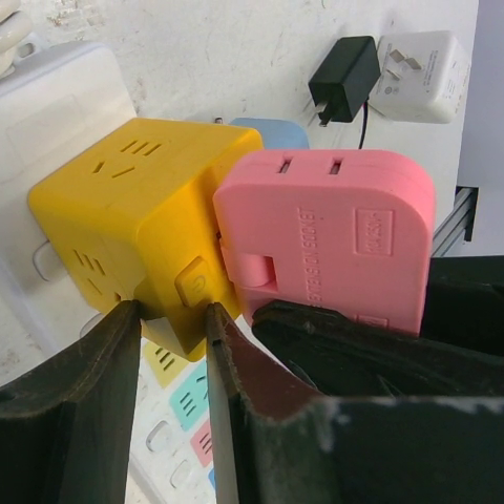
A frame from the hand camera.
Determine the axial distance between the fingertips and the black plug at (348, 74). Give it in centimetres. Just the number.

20.4

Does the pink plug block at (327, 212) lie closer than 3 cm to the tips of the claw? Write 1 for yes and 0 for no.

0

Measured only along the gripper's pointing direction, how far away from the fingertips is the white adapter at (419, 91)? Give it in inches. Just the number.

9.3

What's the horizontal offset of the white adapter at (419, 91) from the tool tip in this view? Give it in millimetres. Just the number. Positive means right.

180

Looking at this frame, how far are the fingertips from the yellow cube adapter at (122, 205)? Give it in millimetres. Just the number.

41

